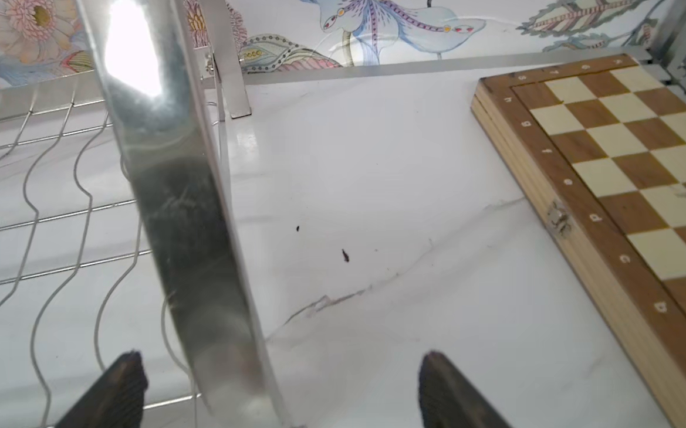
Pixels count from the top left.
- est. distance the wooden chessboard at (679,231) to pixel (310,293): 21 cm
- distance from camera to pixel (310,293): 27 cm
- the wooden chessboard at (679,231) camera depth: 26 cm
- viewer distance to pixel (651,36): 43 cm
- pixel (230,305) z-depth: 10 cm
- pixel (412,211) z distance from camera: 30 cm
